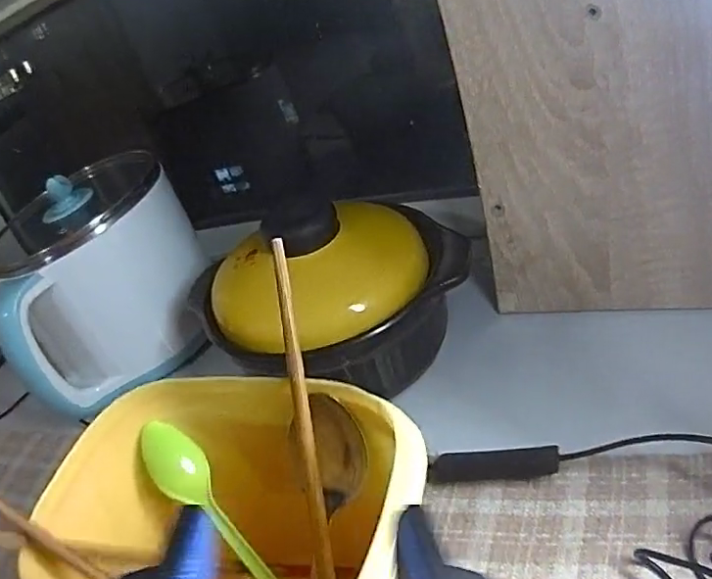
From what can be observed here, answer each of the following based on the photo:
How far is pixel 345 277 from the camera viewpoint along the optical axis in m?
0.35

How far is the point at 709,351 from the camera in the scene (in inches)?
13.72

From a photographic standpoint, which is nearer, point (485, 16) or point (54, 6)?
point (485, 16)

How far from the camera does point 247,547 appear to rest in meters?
0.24

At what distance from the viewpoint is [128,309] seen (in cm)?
43.3

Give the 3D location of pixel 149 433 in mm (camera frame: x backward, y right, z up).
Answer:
(-243, -89, -61)

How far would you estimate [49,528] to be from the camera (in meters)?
0.20

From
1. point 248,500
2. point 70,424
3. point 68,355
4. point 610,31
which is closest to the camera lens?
point 248,500

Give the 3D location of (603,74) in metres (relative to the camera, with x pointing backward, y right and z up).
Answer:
(-0.318, 0.146, 0.129)

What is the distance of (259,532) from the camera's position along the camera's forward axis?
0.859 ft

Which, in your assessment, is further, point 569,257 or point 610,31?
point 569,257

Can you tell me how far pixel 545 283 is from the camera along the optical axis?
1.331 feet

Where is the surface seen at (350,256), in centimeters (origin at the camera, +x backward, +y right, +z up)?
(-36.4, -0.3, 2.0)

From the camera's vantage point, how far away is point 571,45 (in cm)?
31.6

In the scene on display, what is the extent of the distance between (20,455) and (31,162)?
35.2 centimetres

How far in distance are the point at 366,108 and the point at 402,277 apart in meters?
0.20

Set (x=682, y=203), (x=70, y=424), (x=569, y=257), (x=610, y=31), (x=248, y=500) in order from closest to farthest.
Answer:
1. (x=248, y=500)
2. (x=610, y=31)
3. (x=682, y=203)
4. (x=569, y=257)
5. (x=70, y=424)

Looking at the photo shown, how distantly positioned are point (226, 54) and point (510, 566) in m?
0.45

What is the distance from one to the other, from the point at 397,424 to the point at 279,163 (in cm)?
40.7

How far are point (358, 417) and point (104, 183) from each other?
355 mm

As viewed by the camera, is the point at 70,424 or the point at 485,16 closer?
the point at 485,16

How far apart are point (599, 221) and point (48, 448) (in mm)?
459

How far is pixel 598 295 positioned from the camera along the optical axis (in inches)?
15.66
